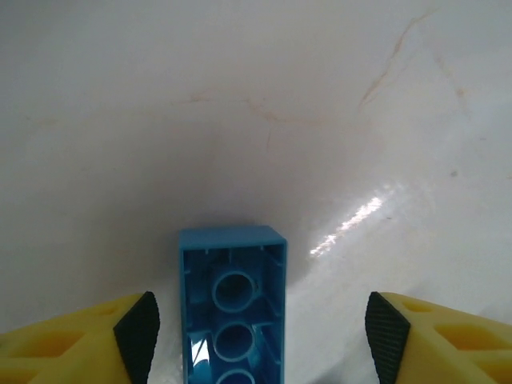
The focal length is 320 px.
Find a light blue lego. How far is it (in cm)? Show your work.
Position in the image: (233, 313)
Edges: (180, 304), (285, 304)
Size in the image = 285 - 180 = 105 px
Physical size: about 3.1 cm
Depth = focal length * physical size / size in the image = 320 * 3.1 / 105 = 9.4 cm
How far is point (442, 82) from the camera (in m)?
0.126
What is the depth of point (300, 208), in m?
0.118
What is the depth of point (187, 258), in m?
0.096
